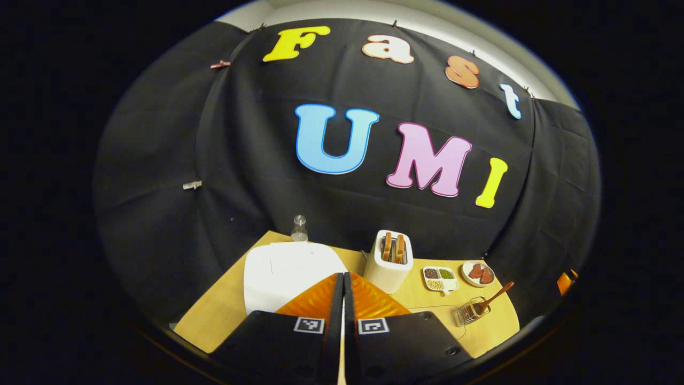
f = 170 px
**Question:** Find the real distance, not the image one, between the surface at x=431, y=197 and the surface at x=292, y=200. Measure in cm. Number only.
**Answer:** 59.9

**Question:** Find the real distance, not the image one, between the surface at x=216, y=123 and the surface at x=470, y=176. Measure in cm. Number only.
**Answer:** 119.6

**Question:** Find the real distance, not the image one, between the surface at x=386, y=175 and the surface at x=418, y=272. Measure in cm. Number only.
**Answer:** 47.3

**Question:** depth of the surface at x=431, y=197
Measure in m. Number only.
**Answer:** 0.672

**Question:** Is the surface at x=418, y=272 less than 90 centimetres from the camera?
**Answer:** Yes.

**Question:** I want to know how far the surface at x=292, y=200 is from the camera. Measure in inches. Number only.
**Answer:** 27.5

